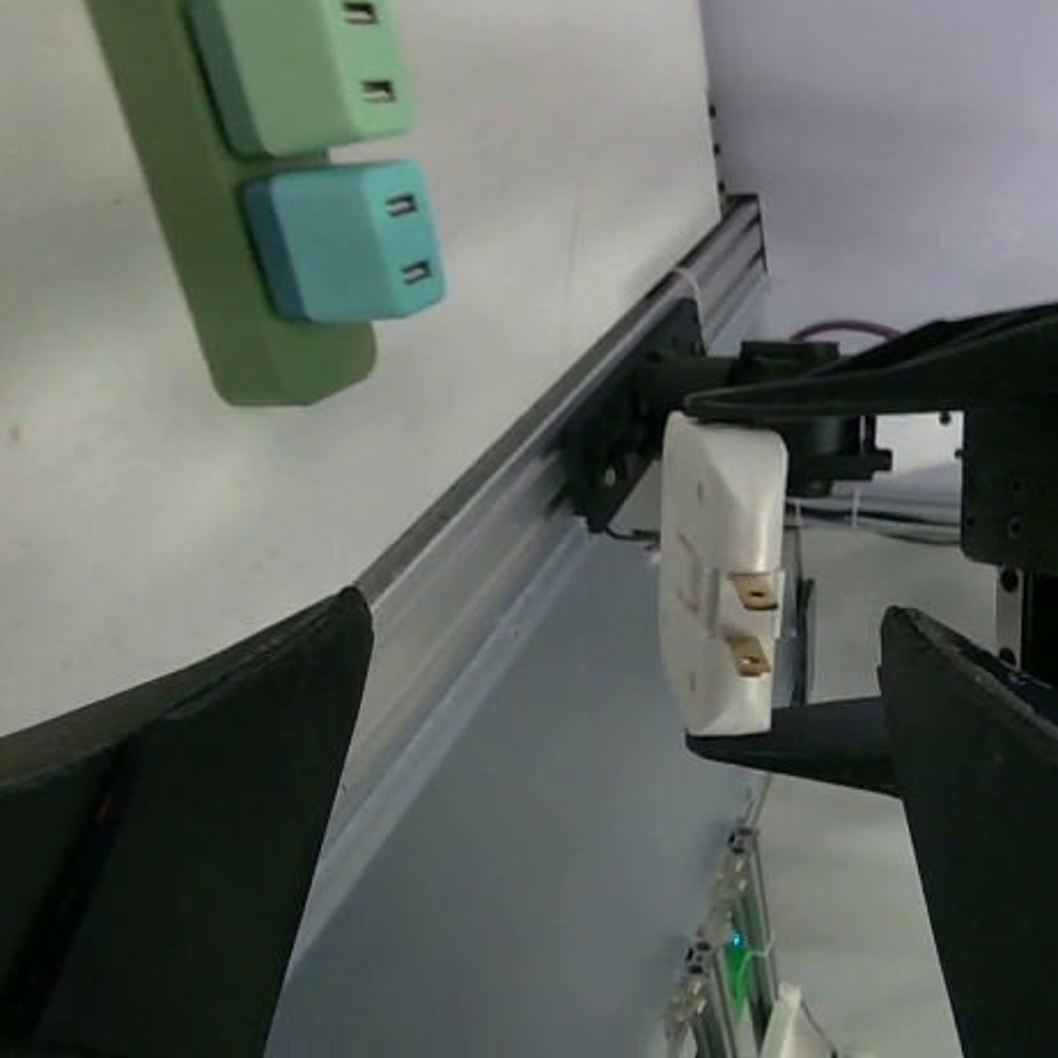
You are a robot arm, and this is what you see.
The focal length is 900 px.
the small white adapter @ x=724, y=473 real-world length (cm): 6.2
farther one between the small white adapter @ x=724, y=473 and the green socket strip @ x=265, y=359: green socket strip
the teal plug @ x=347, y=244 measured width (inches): 2.0
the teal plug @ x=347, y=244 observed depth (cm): 23.8
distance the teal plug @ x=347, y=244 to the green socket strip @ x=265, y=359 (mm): 51
